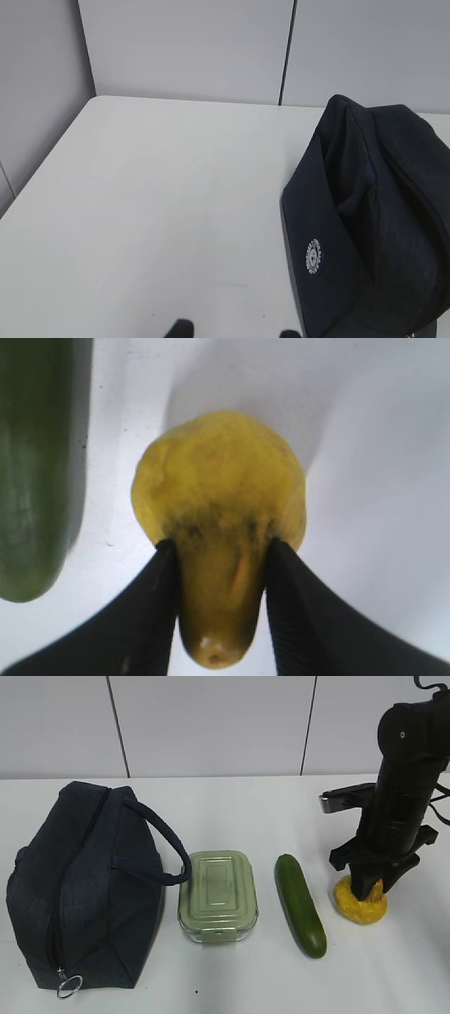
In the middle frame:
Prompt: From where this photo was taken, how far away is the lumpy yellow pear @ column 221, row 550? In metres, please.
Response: 0.10 metres from the camera.

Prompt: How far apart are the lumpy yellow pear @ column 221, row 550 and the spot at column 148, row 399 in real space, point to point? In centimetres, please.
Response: Somewhere around 8 centimetres.

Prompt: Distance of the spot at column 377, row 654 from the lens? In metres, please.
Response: I'd estimate 0.06 metres.

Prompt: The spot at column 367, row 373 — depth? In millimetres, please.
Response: That's 144 millimetres.

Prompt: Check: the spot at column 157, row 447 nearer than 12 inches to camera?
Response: yes

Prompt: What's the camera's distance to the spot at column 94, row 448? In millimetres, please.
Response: Around 160 millimetres.

